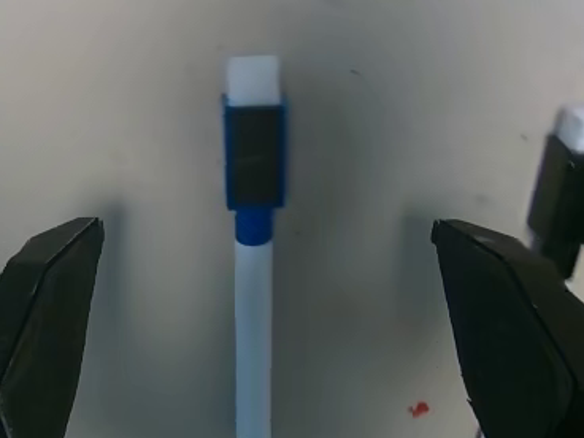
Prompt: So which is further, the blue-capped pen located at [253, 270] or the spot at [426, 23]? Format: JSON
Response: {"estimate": "blue-capped pen located at [253, 270]"}

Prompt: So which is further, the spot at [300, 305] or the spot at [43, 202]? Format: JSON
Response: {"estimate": "spot at [300, 305]"}

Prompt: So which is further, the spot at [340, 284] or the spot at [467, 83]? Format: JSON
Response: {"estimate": "spot at [340, 284]"}

